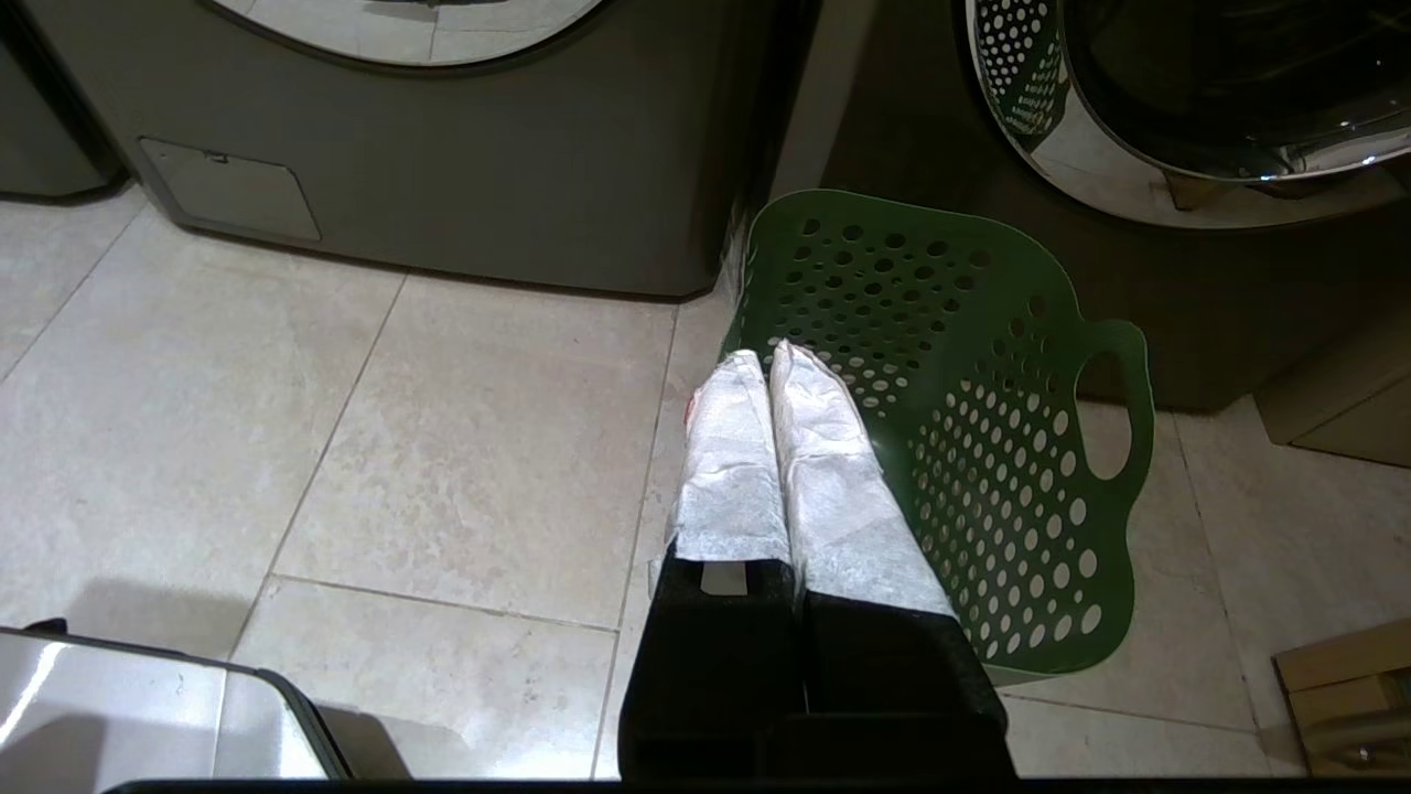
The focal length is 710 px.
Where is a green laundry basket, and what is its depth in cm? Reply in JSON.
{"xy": [918, 293], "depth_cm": 67.4}
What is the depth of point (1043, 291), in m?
0.602
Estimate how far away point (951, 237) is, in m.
0.618
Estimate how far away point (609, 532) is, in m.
0.730
